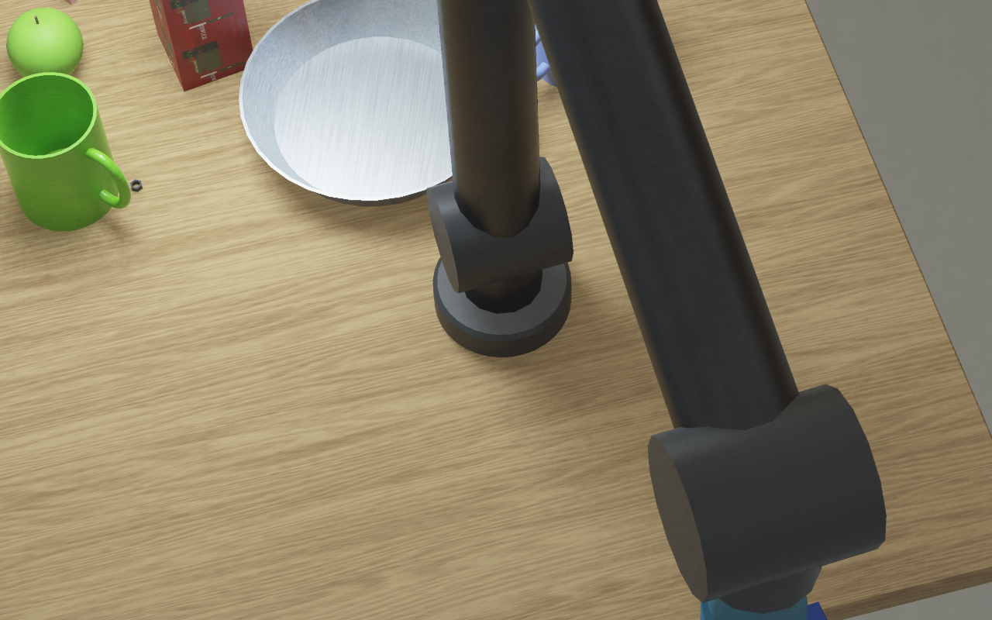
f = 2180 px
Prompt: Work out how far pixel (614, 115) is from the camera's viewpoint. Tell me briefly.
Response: Pixel (614, 115) appears at a camera distance of 117 cm.

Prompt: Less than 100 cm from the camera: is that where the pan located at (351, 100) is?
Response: No

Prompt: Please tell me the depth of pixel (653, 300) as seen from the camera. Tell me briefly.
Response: Along the camera's viewing axis, pixel (653, 300) is 115 cm out.

